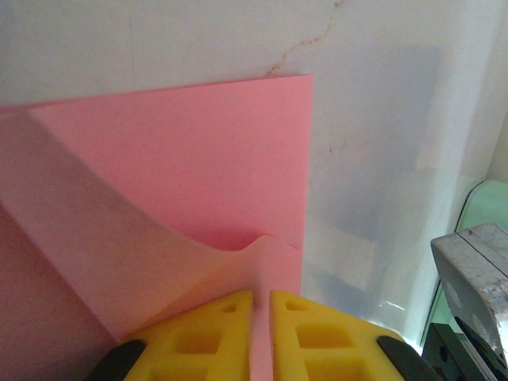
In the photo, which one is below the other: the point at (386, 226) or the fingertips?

The fingertips

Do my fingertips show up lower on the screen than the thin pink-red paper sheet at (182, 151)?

Yes

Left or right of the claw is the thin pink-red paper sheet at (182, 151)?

Left

